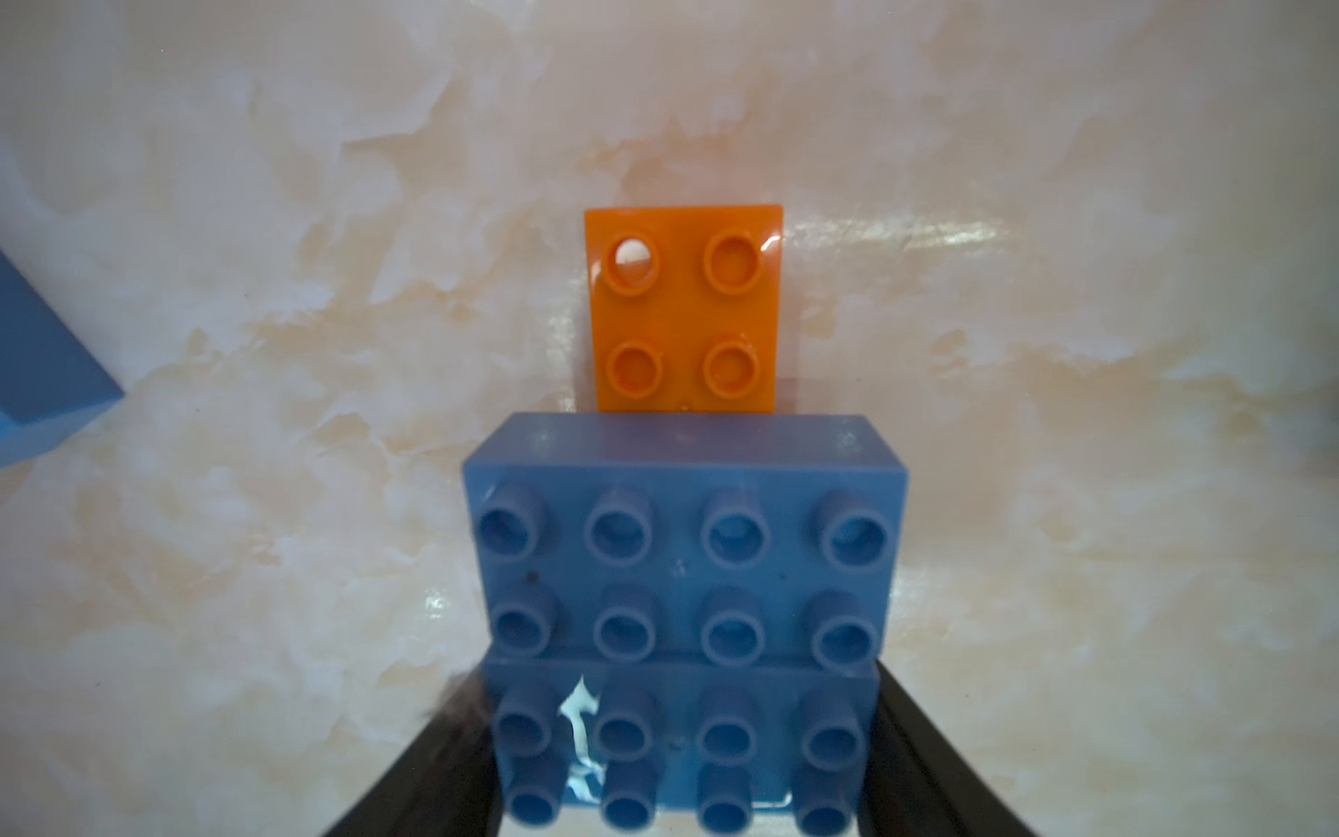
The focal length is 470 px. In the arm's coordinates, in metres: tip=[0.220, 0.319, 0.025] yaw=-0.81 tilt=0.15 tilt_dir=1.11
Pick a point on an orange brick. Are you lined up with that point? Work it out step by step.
Orange brick: pixel (667, 309)
Going straight down, the gripper lands at: (669, 680)
Error right in the picture ≈ -0.001 m
Error up in the picture ≈ 0.069 m
Picture right, in the arm's axes = (cos(yaw), sin(yaw)) = (cos(-0.81), sin(-0.81)) = (0.689, -0.724)
Picture up, in the arm's axes = (-sin(yaw), cos(yaw)) = (0.724, 0.689)
Move = error right · picture right + error up · picture up = -0.001 · (0.689, -0.724) + 0.069 · (0.724, 0.689) = (0.049, 0.048) m
Target = tip + move = (0.220, 0.319) + (0.049, 0.048) = (0.269, 0.367) m
Length of the move = √(0.049² + 0.048²) = 0.069 m
Lined up (within 0.02 m)? 0.069 ≥ 0.02, so no
